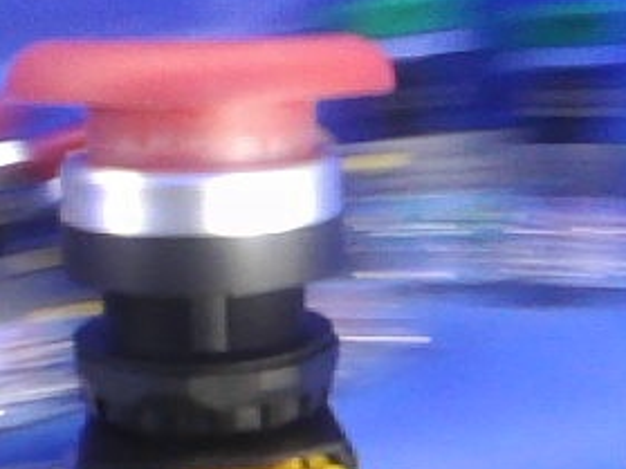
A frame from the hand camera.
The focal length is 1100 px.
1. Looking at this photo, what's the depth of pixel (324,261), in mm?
about 113 millimetres
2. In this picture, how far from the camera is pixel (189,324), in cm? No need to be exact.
about 11 centimetres
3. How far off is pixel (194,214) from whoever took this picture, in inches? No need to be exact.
about 4 inches
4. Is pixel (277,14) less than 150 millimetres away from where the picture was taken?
no
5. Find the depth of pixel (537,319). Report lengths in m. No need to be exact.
about 0.29 metres
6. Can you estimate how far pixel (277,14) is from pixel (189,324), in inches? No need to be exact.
about 7 inches
